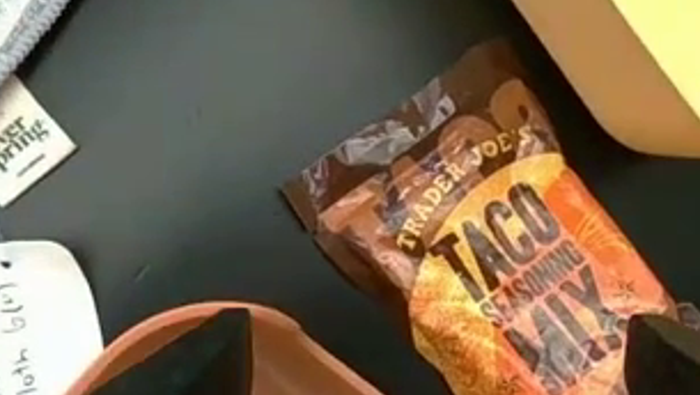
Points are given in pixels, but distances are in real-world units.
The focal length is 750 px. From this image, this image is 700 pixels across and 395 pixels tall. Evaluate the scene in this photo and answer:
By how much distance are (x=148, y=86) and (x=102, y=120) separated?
15 millimetres

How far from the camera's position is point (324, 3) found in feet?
0.689

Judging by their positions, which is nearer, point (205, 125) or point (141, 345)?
point (141, 345)

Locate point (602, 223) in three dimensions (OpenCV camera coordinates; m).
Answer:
(0.070, 0.007, 0.206)

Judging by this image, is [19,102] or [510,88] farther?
[510,88]

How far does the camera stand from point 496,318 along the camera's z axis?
20.0 cm

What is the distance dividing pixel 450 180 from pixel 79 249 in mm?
101

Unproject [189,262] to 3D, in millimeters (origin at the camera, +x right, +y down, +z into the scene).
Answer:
(-43, 18, 200)

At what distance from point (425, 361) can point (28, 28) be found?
0.450 feet

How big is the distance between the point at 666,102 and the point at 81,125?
146mm

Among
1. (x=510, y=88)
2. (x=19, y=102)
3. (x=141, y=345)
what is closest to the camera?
(x=141, y=345)

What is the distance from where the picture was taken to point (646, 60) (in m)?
0.161

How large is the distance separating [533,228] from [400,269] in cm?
3.9

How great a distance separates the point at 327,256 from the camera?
204mm

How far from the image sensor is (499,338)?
198 mm

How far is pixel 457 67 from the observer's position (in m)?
0.212

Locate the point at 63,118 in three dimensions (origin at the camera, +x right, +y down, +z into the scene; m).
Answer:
(-0.076, -0.021, 0.197)

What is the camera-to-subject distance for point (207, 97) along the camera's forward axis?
203 millimetres

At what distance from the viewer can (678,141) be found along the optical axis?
7.02 inches

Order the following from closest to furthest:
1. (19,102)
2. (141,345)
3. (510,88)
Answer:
(141,345) → (19,102) → (510,88)

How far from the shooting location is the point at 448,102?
0.688ft

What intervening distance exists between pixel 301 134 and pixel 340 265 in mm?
38
